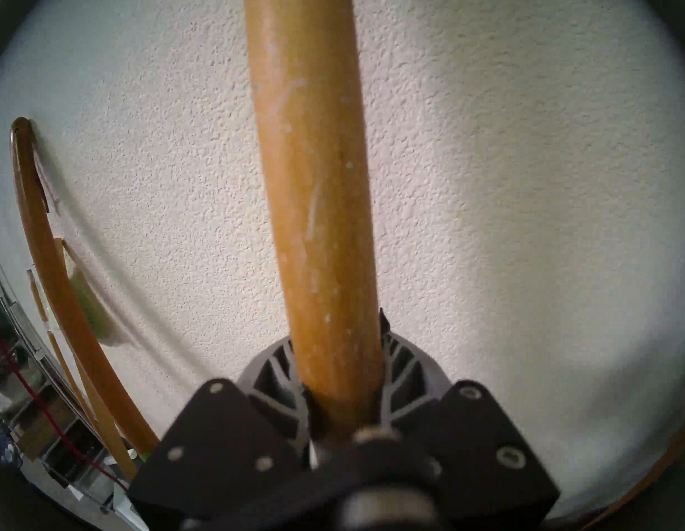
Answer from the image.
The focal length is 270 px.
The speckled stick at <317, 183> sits 0.066 metres from the camera.
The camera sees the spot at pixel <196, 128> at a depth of 0.172 metres.
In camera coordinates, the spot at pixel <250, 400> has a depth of 0.078 metres.
